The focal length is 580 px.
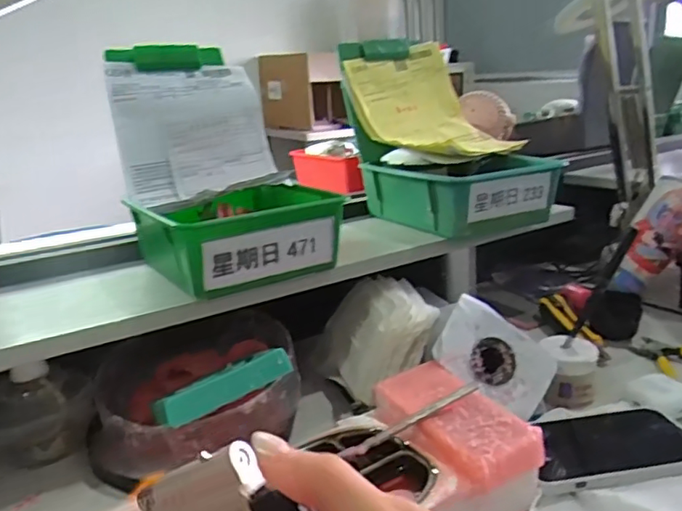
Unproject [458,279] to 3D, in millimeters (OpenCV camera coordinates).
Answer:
(143, 30, 708)

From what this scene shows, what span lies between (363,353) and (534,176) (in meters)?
0.265

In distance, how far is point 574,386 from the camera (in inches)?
21.29

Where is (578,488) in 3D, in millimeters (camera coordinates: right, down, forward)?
(170, 167, 422)

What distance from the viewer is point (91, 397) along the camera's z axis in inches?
20.10

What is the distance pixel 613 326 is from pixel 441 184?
10.64 inches

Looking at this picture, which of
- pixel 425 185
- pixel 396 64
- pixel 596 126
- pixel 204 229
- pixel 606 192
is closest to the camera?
pixel 204 229

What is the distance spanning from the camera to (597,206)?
959 millimetres

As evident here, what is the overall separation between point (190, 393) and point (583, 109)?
90.4cm

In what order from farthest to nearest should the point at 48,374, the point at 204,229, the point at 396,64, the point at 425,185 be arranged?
1. the point at 396,64
2. the point at 425,185
3. the point at 48,374
4. the point at 204,229

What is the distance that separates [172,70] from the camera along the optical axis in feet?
1.972

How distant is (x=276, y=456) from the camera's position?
0.695 ft

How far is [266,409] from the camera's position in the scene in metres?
0.477

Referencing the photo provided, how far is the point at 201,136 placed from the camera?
1.907ft

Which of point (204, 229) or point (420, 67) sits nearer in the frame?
point (204, 229)

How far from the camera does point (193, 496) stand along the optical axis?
22.8 cm

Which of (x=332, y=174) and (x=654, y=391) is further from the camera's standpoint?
(x=332, y=174)

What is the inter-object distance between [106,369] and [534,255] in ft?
2.706

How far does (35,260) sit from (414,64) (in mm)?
525

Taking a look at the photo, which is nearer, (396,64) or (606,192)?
(396,64)

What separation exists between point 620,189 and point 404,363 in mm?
530

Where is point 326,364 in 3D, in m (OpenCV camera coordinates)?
(-0.015, 0.114, 0.599)

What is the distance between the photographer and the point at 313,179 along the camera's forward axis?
82.7 centimetres
